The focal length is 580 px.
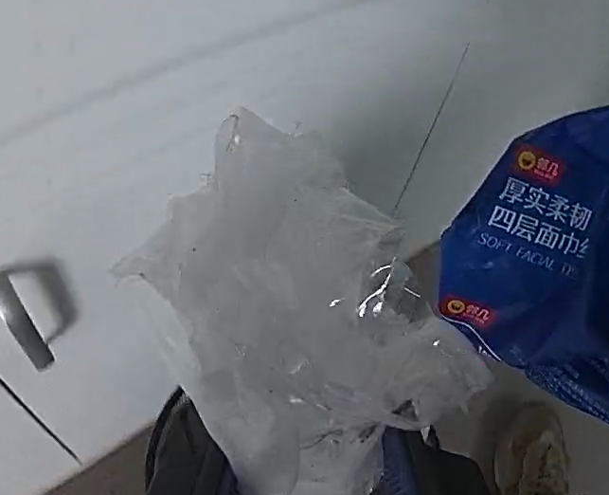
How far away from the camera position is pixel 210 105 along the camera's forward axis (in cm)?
29.9

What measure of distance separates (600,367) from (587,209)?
55 millimetres

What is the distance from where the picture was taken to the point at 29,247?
0.936 ft

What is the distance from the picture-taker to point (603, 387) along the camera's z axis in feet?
0.59

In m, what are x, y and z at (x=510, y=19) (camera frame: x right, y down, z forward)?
(0.176, -0.197, 0.456)

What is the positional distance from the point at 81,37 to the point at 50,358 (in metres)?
0.24

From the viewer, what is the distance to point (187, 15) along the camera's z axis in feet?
0.76

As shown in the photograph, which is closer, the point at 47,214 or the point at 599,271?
the point at 599,271

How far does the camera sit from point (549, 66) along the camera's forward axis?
2.085 ft

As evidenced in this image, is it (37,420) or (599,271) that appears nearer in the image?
(599,271)

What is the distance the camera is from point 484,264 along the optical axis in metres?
0.20

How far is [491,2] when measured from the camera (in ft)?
1.33

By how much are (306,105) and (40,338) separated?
0.744ft

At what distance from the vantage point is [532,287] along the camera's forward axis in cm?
19.0

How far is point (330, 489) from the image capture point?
0.399 ft

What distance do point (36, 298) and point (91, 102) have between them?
14.7cm

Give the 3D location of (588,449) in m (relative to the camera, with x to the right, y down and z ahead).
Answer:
(0.458, 0.323, 0.826)

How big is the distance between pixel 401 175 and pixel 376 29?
0.26 m

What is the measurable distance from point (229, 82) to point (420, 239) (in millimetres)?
623

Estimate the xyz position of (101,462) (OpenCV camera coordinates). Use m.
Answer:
(-0.259, 0.271, 0.680)

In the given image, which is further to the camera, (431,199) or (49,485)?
(431,199)

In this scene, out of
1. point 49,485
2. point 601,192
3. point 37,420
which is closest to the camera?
point 601,192

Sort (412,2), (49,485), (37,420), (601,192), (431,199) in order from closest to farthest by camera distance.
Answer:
1. (601,192)
2. (412,2)
3. (37,420)
4. (49,485)
5. (431,199)
